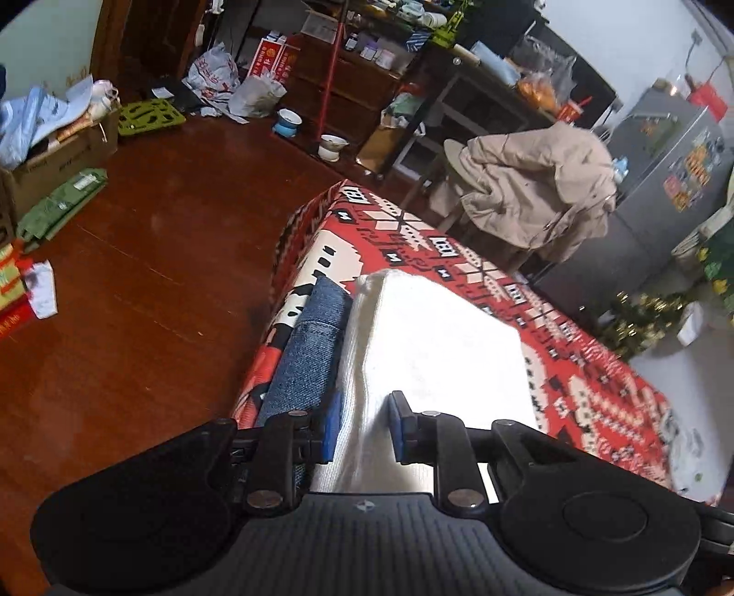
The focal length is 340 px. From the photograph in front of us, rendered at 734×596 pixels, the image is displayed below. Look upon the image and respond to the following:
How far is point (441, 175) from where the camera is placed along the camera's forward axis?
1.065 metres

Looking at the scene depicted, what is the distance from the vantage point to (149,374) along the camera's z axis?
61.9 cm

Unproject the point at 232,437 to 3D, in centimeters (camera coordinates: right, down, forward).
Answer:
(-3.7, 3.3, 8.6)

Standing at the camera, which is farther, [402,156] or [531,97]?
[402,156]

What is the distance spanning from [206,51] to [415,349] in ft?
6.059

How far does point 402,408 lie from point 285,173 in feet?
4.357

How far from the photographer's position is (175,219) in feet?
2.843

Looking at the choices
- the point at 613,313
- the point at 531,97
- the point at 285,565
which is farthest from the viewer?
the point at 613,313

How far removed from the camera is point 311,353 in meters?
0.205

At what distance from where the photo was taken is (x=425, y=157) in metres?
1.500

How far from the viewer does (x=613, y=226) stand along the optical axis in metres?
1.262

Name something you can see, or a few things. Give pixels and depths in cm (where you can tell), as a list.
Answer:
- red patterned blanket [574,367]: 43.4 cm
- dark wooden floor [152,275]: 74.0 cm
- beige coat [537,193]: 87.7 cm
- folded white garment [436,339]: 18.7 cm
- grey fridge [665,184]

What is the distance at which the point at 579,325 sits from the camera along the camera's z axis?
1579 millimetres

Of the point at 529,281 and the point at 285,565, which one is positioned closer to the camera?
the point at 285,565

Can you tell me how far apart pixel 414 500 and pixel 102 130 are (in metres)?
1.228

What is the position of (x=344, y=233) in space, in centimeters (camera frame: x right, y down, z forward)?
(-2.2, -8.8, 33.8)

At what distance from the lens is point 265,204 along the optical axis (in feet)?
3.574

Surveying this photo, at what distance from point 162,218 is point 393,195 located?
1.007 meters
